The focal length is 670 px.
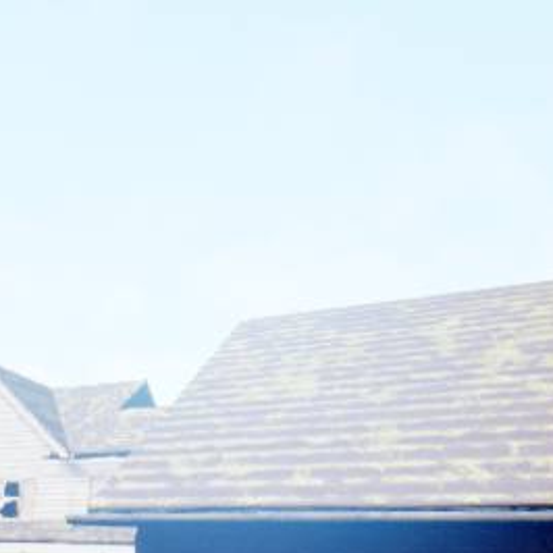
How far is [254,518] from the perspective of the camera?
7.41 m

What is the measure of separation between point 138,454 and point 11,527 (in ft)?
54.6

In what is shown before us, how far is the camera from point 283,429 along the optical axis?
9.33 meters

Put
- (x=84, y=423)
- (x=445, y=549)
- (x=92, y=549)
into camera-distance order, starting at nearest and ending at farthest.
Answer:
(x=445, y=549) < (x=92, y=549) < (x=84, y=423)

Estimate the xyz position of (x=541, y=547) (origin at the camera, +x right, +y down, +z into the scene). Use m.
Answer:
(2.49, 2.64, 6.94)

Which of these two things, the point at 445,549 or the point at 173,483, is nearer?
the point at 445,549

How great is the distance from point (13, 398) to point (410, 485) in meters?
23.9

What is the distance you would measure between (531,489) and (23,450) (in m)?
24.2

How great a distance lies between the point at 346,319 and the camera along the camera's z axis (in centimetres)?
1343

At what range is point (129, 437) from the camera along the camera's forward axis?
85.6 ft

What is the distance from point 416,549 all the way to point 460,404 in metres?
2.38

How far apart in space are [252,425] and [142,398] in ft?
79.1

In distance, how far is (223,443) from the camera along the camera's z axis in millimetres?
9229

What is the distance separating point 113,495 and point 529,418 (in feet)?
16.9

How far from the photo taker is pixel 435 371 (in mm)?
10248

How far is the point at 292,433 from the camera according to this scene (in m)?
9.16

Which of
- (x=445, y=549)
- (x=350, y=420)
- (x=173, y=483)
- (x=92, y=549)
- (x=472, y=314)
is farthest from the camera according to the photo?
(x=92, y=549)

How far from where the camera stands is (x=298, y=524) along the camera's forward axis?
732cm

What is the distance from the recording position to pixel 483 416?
8.67 meters

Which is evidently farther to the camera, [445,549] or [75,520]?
[75,520]

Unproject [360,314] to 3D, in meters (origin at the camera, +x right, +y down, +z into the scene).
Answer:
(1.55, 0.77, 13.50)

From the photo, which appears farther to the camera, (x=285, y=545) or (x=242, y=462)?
(x=242, y=462)

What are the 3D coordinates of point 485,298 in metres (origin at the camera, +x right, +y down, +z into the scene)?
(3.72, 0.42, 12.97)
